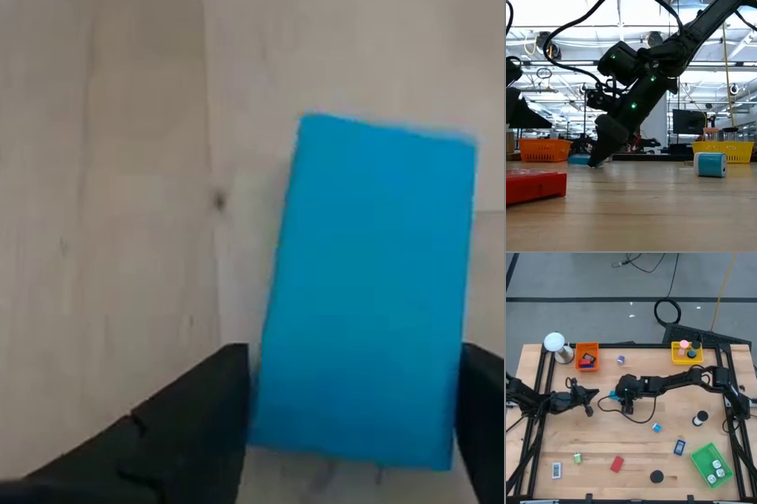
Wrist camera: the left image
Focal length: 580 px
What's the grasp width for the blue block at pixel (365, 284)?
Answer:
3.3 cm
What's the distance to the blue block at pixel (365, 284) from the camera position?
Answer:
9.7 cm
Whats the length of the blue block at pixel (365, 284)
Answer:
5.9 cm
